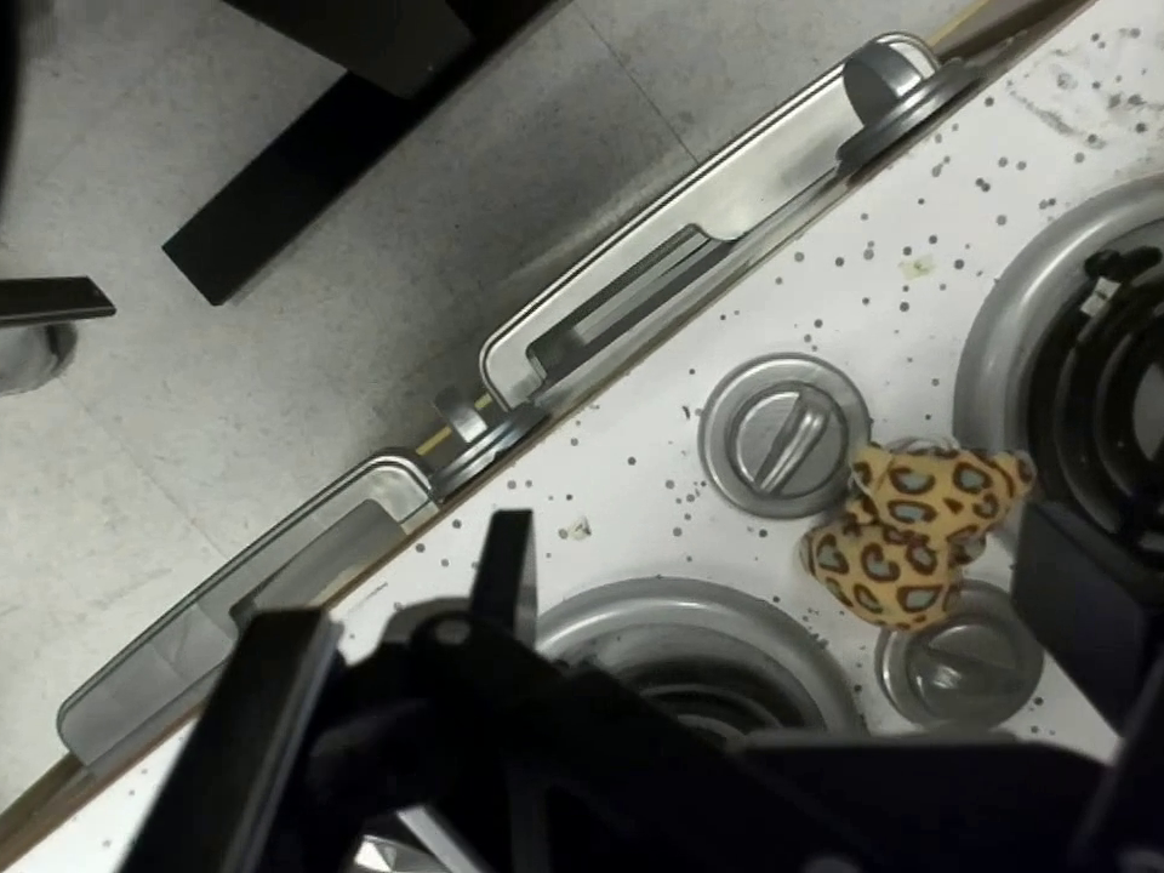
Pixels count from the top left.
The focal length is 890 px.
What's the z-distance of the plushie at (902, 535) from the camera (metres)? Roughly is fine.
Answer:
0.26
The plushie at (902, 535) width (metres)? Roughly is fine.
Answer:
0.04
